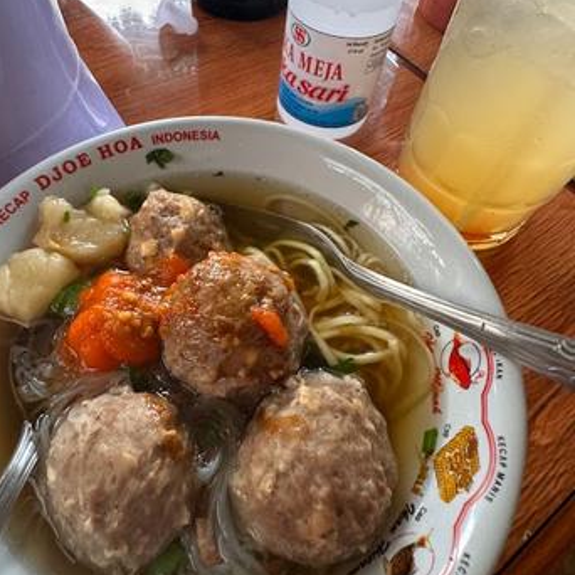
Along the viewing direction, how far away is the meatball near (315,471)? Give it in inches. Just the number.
8.7
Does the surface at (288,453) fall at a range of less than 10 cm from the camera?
no
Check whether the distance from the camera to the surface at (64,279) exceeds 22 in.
no
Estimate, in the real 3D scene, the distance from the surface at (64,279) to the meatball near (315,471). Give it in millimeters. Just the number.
102
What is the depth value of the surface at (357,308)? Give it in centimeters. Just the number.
29.4
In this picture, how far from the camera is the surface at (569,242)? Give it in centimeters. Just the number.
30.9
